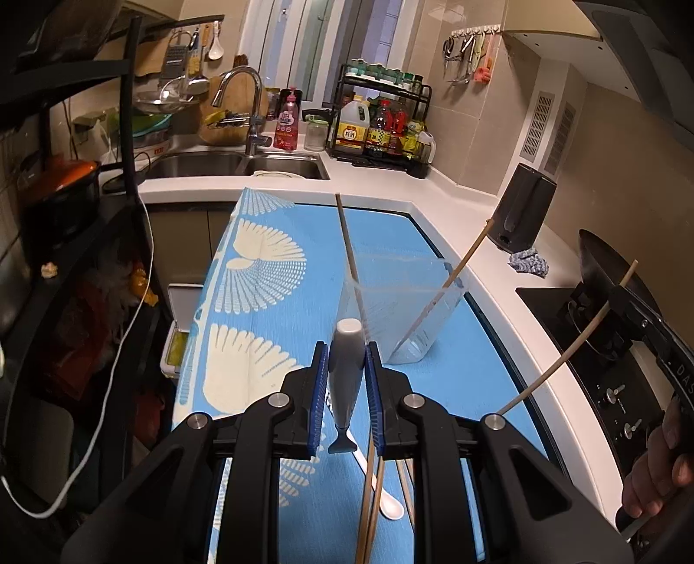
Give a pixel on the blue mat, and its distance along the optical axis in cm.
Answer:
(269, 313), 39.5 cm

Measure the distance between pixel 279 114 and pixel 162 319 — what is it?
91.7 centimetres

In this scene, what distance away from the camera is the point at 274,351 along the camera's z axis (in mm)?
344

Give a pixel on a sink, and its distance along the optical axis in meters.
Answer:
(243, 163), 0.867 meters

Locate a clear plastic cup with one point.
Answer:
(404, 317)

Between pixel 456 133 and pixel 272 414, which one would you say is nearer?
pixel 272 414

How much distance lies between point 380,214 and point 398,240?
0.128 metres

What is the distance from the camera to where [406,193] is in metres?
0.811

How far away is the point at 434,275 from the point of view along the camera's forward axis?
0.326 metres

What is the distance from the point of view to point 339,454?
0.843 feet

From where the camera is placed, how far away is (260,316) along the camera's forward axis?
1.266 feet

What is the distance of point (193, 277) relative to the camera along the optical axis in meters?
0.771

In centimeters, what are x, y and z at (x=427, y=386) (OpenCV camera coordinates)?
(11.4, 14.8, 34.8)

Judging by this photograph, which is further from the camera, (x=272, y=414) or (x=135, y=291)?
(x=135, y=291)

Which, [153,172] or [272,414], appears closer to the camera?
[272,414]

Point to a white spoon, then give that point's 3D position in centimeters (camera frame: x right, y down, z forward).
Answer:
(391,506), at (4.6, 23.7, 20.6)

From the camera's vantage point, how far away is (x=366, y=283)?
1.041ft

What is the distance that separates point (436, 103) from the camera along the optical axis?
35.88 inches

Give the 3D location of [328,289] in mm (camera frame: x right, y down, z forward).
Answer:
(-33, 12, 466)

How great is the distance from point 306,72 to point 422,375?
128.7 cm

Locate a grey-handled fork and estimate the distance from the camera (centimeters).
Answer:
[346,382], 11.4 centimeters

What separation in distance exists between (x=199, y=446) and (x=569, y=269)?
1.021m
